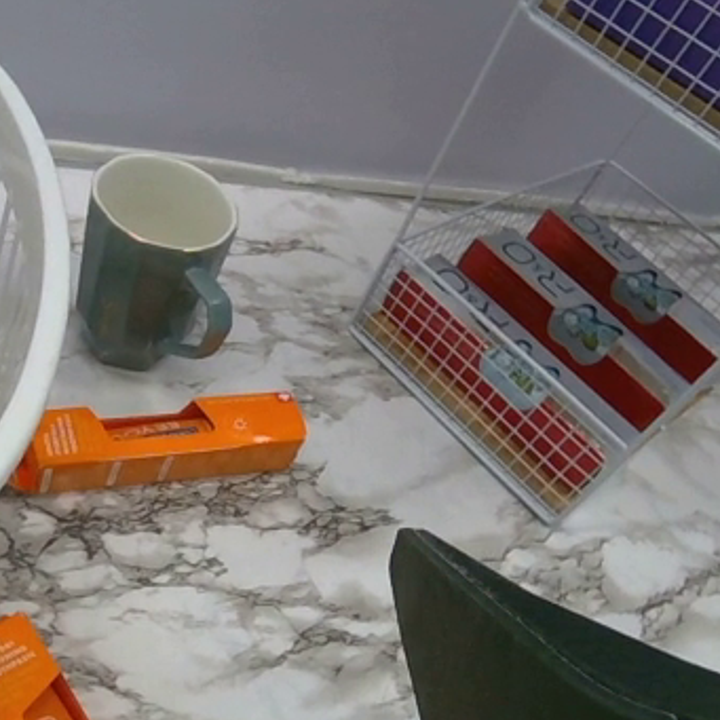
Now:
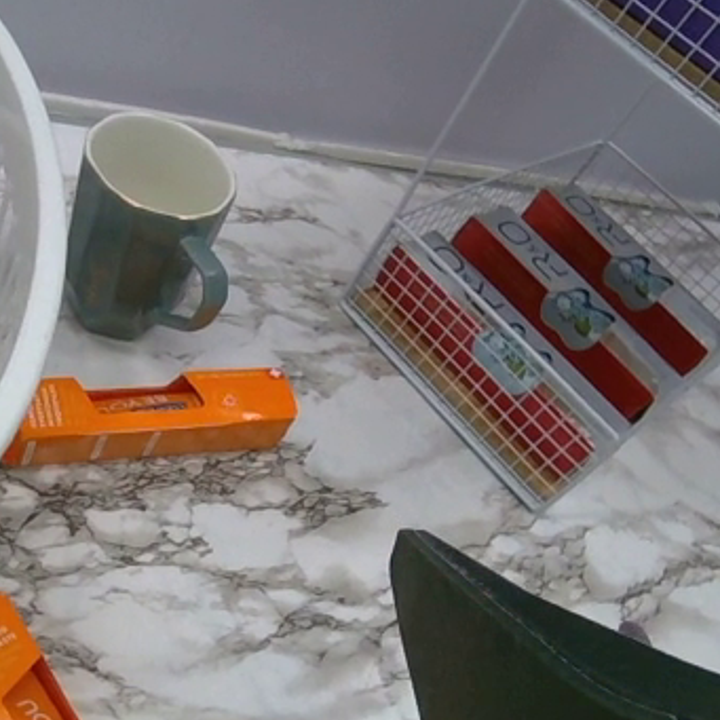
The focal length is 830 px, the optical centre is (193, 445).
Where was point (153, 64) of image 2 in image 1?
[160, 108]
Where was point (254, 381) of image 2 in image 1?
[263, 405]
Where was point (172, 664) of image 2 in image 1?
[189, 681]
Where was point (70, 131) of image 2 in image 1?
[80, 175]
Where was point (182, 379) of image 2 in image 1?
[193, 405]
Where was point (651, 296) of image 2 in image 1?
[659, 309]
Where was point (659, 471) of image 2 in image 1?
[677, 482]
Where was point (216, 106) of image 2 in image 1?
[223, 145]
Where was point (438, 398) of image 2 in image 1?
[448, 416]
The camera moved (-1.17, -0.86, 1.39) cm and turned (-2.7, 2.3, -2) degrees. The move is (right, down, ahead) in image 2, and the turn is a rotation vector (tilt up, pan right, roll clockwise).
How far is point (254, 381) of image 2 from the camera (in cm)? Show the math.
Match in image 1: (263, 405)
Lens distortion: small
Without the rotation = (263, 405) rotated by (2.7, -2.3, 2) degrees = (232, 368)
Disparity in x = 232 - 254 = -22 px
Pixels from centre = 232 - 193 = 39 px
Depth = (focal length · move right - pixels from centre · move ahead) / disparity = (830 · (-1.17) - 39 · 1.39) / (-22) = (-971.1 - 54.21) / (-22) = -1025.31 / (-22) = 46.6 cm
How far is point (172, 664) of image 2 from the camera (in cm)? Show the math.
Match in image 1: (189, 681)
Lens distortion: small
Without the rotation = (189, 681) rotated by (2.7, -2.3, 2) degrees = (148, 639)
Disparity in y = 639 - 664 = -25 px
Pixels from centre = 639 - 445 = 194 px
Depth = (focal length · move down - pixels from centre · move ahead) / disparity = (830 · (-0.86) - 194 · 1.39) / (-25) = (-713.8 - 269.66) / (-25) = -983.46 / (-25) = 39.3 cm
